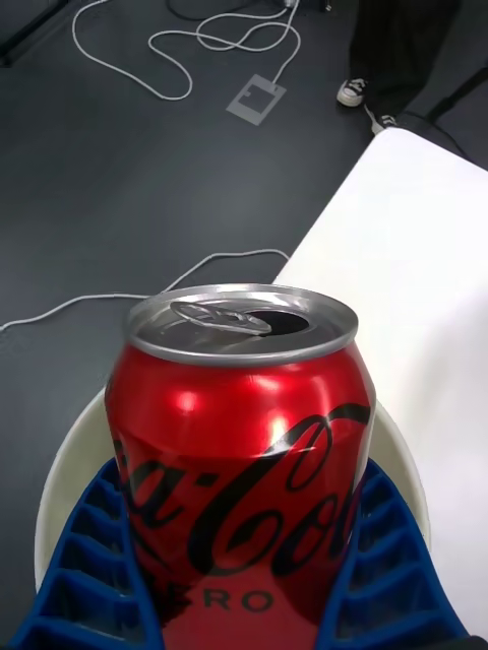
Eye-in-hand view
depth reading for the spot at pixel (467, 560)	0.4 m
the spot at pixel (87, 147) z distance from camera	1.6 m
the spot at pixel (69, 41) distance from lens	1.8 m
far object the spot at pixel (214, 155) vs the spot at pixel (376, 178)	The spot at pixel (214, 155)
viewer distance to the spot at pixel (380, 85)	1.6 m
